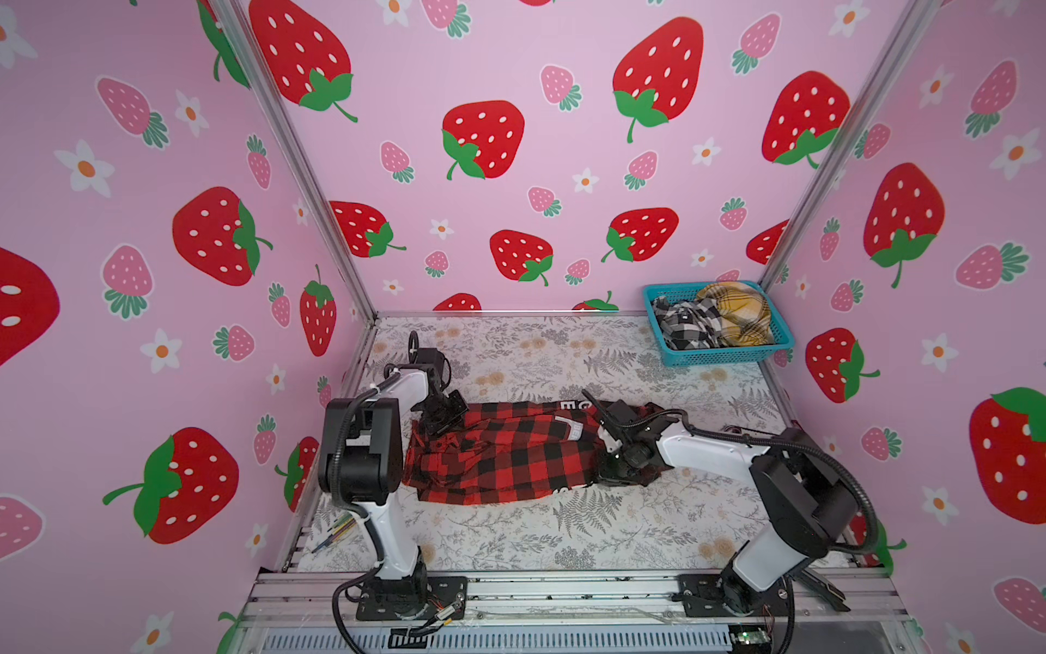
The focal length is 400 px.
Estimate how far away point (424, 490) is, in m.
0.874
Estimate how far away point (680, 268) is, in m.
1.159
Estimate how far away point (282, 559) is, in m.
0.847
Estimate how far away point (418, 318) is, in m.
1.227
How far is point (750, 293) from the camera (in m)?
1.113
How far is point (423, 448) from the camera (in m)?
0.942
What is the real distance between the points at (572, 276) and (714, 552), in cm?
77.6
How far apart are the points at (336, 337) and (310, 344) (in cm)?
12.4
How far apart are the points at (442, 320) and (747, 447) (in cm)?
92.9
